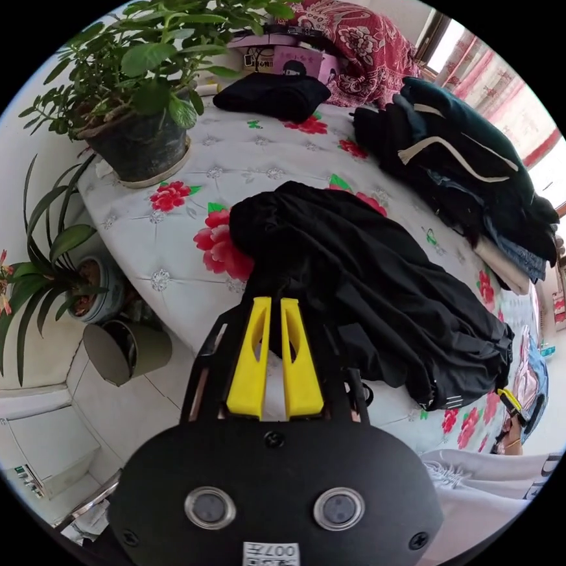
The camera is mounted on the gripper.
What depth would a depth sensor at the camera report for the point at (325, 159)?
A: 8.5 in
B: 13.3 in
B
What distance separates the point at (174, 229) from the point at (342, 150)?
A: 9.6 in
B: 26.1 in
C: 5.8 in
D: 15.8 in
D
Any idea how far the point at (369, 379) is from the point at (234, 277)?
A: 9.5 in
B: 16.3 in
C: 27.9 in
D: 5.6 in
A
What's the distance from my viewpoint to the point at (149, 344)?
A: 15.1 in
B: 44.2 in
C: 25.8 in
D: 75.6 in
C
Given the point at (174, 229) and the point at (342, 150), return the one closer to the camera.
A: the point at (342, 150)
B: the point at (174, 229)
B
